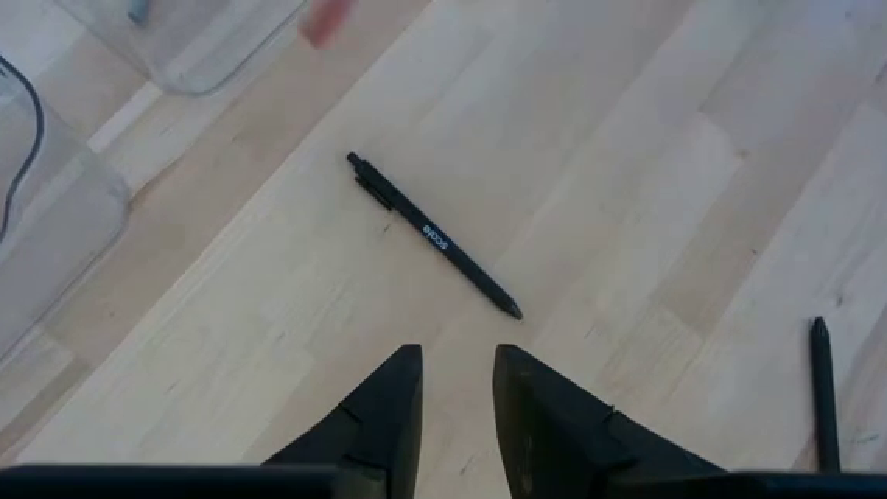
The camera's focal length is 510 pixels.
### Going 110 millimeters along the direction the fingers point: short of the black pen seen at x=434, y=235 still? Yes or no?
yes

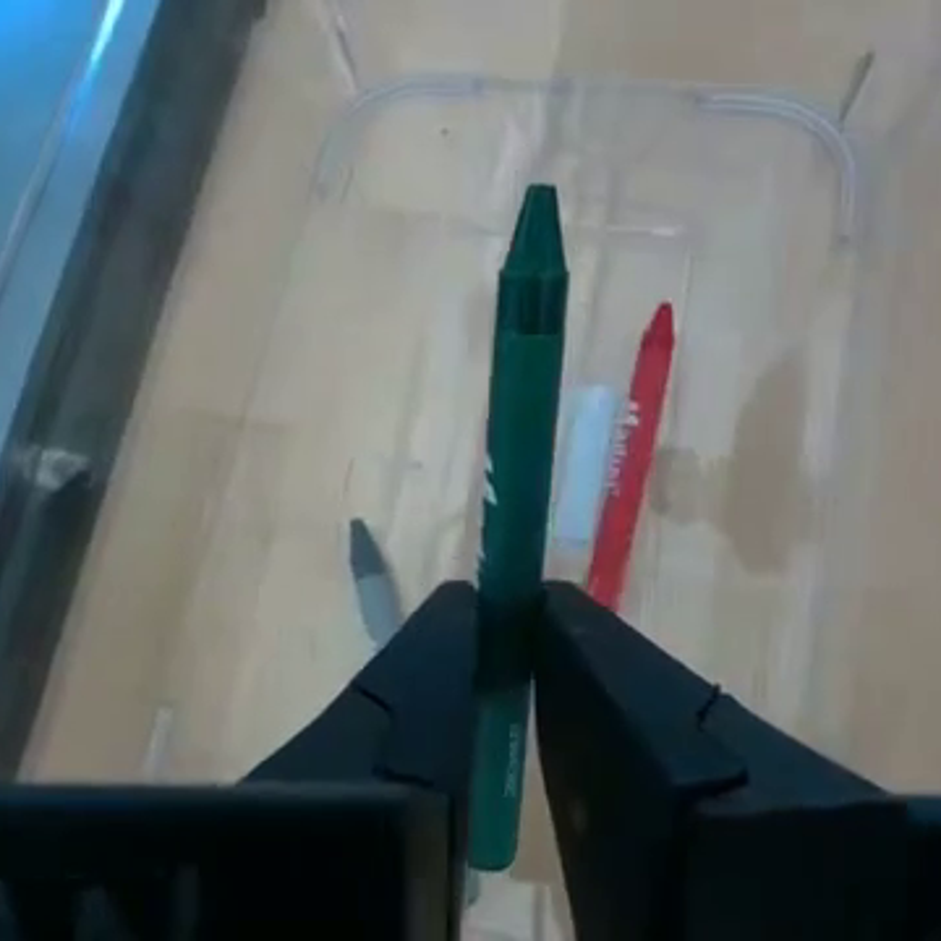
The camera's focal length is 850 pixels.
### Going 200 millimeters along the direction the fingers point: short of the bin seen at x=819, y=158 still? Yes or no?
no

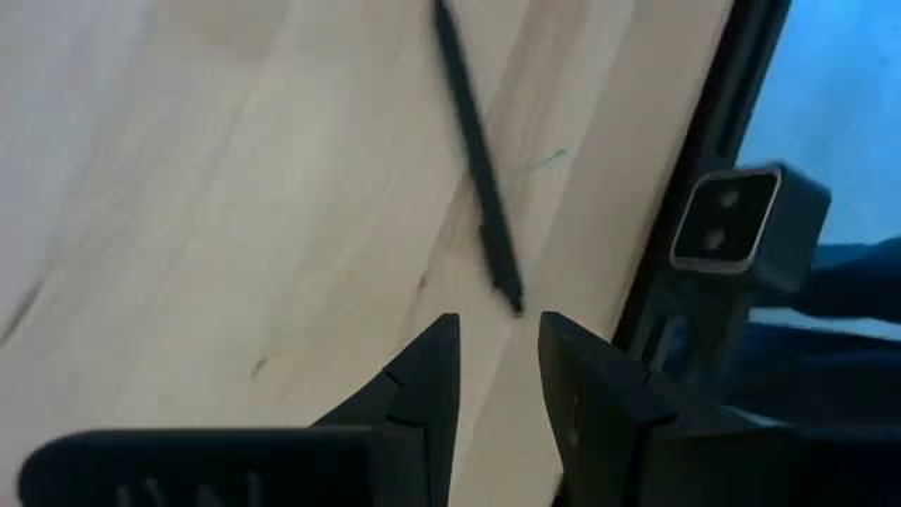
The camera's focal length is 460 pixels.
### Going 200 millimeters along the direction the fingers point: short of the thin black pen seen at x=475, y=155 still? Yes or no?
no

